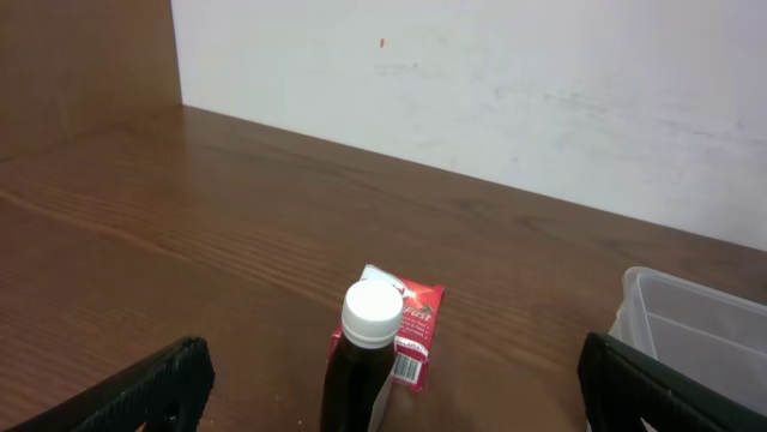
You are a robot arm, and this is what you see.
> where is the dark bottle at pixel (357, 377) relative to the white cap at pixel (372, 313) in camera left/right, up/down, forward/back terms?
left 8 mm / down 35 mm / forward 11 mm
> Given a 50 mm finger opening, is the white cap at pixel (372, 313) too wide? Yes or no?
no
